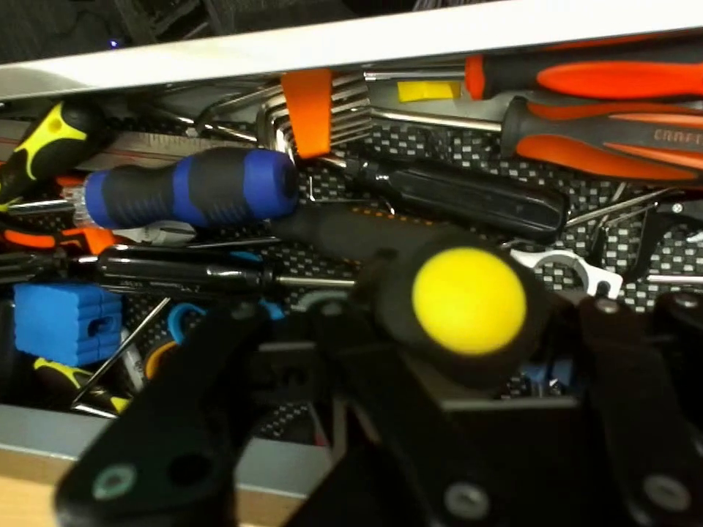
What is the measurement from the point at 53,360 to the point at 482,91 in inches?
11.64

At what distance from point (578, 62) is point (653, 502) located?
198 millimetres

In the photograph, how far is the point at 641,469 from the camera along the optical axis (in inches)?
2.77

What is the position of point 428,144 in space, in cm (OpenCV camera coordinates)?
(3.9, -6.1, 27.4)

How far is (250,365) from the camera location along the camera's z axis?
110 millimetres

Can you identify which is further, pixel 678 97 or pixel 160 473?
pixel 678 97

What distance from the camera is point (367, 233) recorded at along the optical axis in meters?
0.26

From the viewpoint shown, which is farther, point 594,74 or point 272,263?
point 272,263

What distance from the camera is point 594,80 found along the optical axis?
0.717 feet

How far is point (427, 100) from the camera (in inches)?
10.84

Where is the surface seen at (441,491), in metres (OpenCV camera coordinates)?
(0.011, 0.028, 0.066)

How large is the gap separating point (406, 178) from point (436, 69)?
5.5cm

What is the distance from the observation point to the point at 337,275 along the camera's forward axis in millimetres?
303

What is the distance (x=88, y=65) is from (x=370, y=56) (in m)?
0.16

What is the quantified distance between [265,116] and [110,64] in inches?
3.55

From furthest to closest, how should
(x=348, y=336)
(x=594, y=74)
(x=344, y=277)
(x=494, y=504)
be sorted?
(x=344, y=277), (x=594, y=74), (x=348, y=336), (x=494, y=504)

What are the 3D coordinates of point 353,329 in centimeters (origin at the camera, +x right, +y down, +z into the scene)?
(0.0, 1.4, 11.2)

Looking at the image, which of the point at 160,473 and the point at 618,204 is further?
the point at 618,204

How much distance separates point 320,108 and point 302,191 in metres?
0.05

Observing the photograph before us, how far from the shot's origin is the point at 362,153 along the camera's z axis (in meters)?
0.28

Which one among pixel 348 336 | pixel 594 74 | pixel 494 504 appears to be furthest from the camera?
pixel 594 74

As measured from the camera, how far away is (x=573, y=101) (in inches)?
9.03

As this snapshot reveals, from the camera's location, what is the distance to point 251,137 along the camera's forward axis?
309mm
